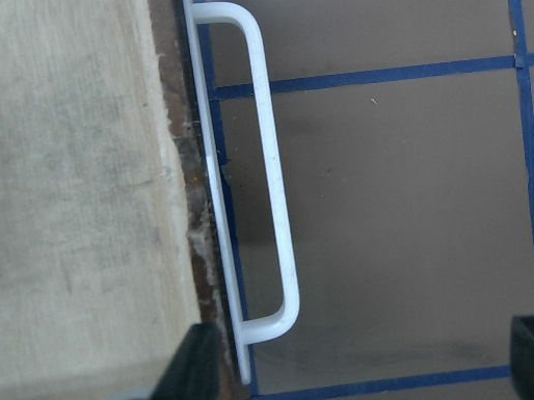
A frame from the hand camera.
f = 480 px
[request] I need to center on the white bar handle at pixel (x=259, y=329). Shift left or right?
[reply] Left.
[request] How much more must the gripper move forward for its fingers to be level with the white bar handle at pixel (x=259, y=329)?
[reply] 7.4cm.
